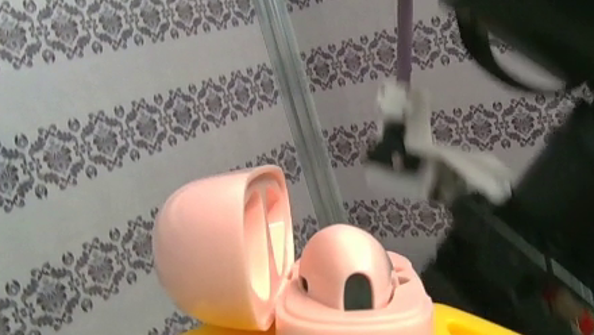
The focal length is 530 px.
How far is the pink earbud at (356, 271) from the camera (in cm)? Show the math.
Actual size ~ 1.3 cm
Opposite edges: (302, 254), (395, 284)
Apparent size = sqrt((395 - 302)**2 + (284 - 254)**2) = 98 px
Distance from the camera = focal length * actual size / apparent size = 530 * 1.3 / 98 = 7.0 cm
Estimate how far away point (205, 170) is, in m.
0.737
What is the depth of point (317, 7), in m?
0.832
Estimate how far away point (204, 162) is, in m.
0.737
